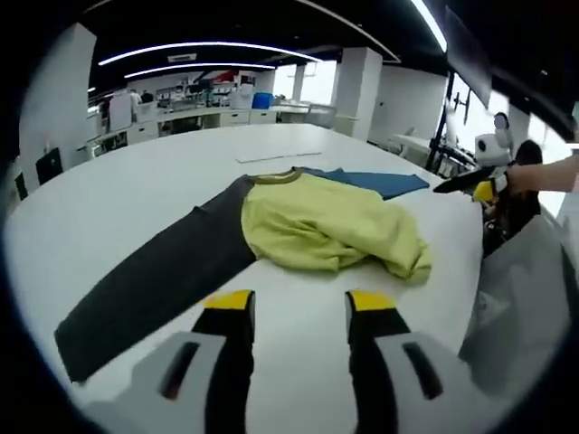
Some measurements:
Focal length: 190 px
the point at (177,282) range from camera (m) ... 0.169
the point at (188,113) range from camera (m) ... 1.955
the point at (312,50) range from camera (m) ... 4.067
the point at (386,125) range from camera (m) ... 4.376
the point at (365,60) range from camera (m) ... 3.113
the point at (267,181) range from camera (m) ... 0.381
